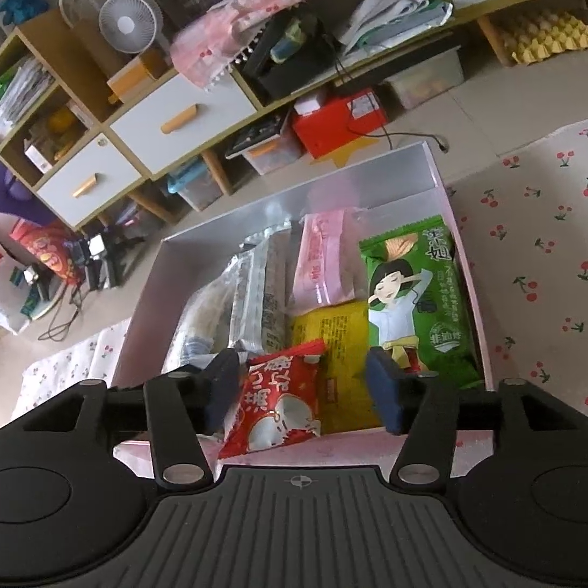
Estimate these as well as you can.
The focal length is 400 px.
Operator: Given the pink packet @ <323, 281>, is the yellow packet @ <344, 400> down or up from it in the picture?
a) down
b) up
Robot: a) down
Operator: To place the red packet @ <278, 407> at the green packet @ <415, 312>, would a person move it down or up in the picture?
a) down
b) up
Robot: b) up
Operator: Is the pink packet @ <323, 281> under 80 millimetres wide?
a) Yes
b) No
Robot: a) Yes
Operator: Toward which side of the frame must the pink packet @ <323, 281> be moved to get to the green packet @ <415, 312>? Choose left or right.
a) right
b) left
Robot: a) right
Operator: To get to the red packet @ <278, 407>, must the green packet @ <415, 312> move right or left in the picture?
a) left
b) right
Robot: a) left
